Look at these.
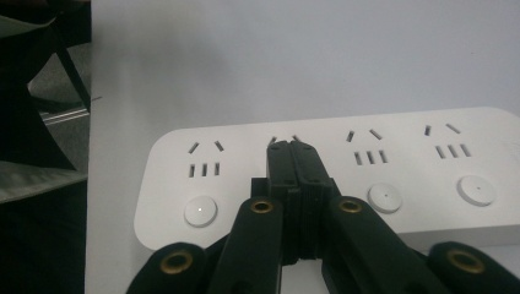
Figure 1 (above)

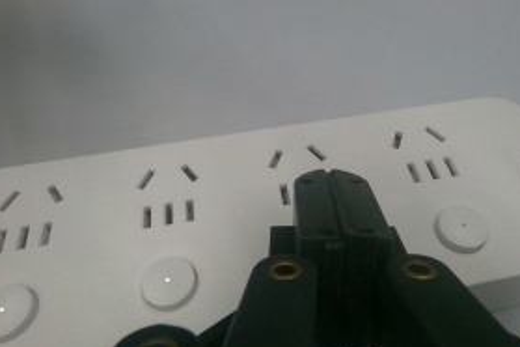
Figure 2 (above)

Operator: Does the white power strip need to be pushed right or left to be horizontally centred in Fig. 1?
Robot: left
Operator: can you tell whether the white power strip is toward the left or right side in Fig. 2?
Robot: left
